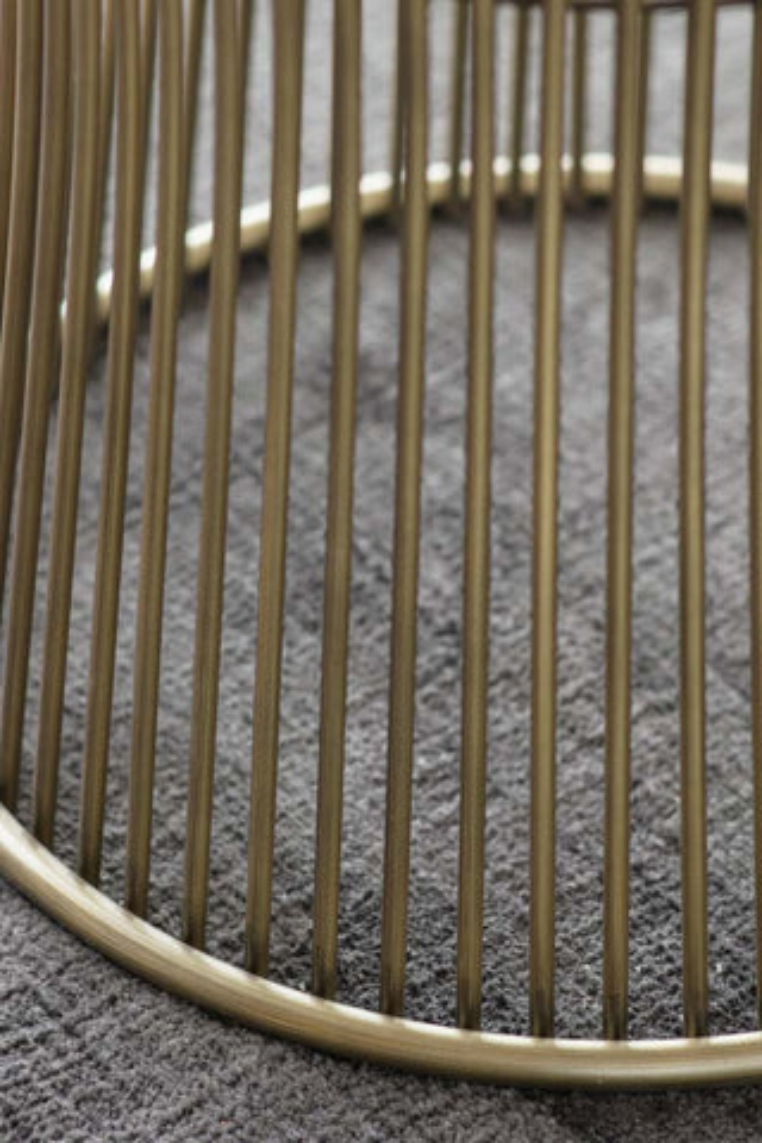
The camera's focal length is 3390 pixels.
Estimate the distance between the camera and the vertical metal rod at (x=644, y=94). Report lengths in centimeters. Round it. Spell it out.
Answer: One hundred seventy-five centimetres
